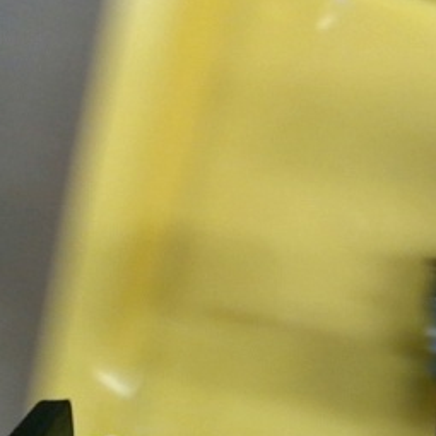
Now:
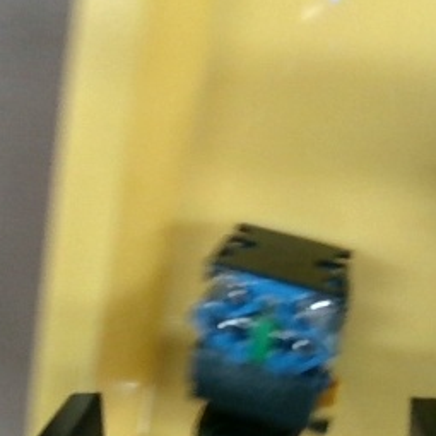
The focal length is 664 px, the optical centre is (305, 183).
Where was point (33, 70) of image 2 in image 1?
[56, 155]
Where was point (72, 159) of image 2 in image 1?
[83, 234]
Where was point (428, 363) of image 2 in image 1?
[355, 404]
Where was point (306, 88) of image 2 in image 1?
[269, 185]
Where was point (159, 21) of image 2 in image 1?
[157, 135]
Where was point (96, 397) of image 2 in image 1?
on the gripper
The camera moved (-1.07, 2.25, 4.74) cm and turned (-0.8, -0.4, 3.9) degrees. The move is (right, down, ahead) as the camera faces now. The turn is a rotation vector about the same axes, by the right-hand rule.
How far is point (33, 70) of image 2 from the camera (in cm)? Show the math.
Same point in image 1: (56, 155)
Lens distortion: small
Corrected for the turn = (56, 155) rotated by (0.8, 0.4, -3.9) degrees = (60, 163)
Disparity in y = 163 − 70 = 93 px
Pixels from centre = 163 − 183 = -20 px
Depth = (focal length × move down − pixels from centre × move ahead) ÷ disparity = (664 × 2.25 − (-20) × 4.74) ÷ 93 = (1494 − (-94.8)) ÷ 93 = 1588.8 ÷ 93 = 17.1 cm
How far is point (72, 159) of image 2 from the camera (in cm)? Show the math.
Same point in image 1: (83, 234)
Lens distortion: small
Corrected for the turn = (83, 234) rotated by (0.8, 0.4, -3.9) degrees = (92, 239)
Disparity in y = 239 − 159 = 80 px
Pixels from centre = 239 − 183 = 56 px
Depth = (focal length × move down − pixels from centre × move ahead) ÷ disparity = (664 × 2.25 − 56 × 4.74) ÷ 80 = (1494 − 265.44) ÷ 80 = 1228.56 ÷ 80 = 15.4 cm
